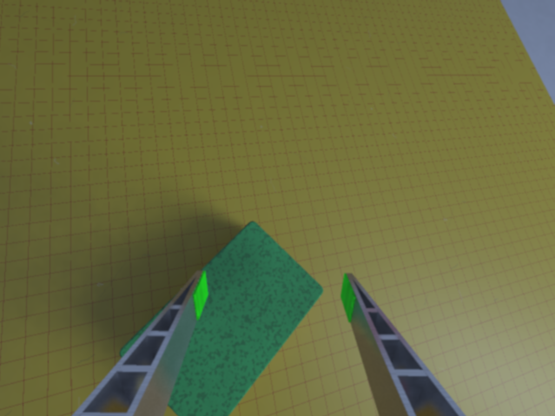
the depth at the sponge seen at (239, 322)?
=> 6.1in
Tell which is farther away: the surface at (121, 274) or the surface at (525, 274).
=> the surface at (525, 274)
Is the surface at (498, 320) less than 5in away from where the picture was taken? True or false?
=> false
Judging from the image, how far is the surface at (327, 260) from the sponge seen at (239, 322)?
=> 3.8in
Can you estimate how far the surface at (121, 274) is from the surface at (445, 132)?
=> 14.3in
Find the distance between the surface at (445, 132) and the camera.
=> 11.3in
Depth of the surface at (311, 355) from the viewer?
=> 7.6in
